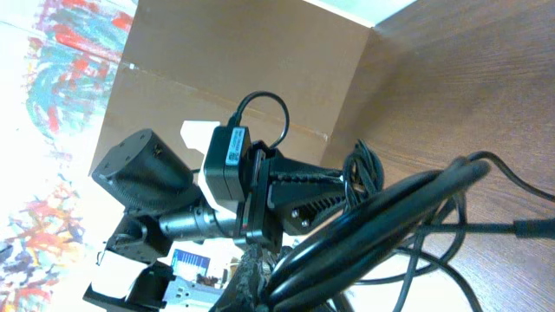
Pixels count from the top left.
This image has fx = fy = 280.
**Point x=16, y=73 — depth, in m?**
~2.221 meters

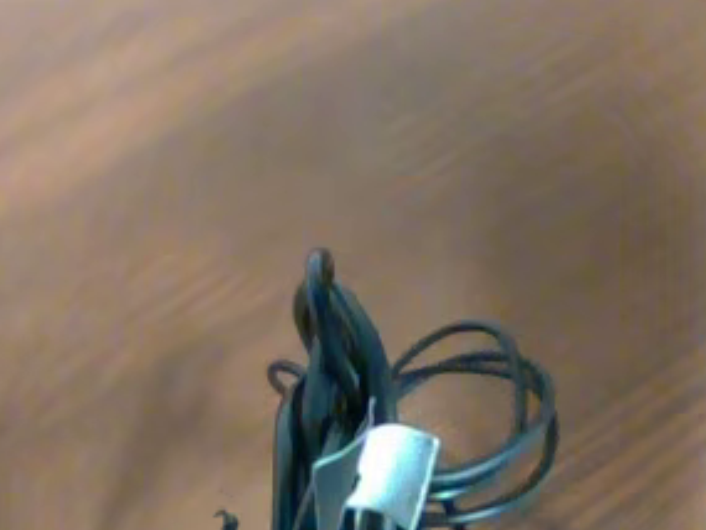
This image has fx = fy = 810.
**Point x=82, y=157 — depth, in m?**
~0.380 meters

